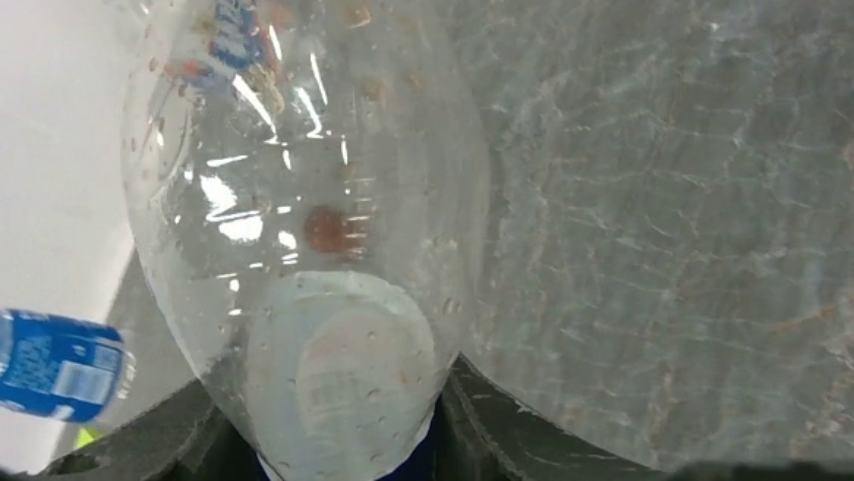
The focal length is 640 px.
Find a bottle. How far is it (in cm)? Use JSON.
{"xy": [38, 362], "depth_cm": 37.5}
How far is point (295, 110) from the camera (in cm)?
8.2
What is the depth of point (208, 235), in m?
0.083
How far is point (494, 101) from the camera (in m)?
0.354
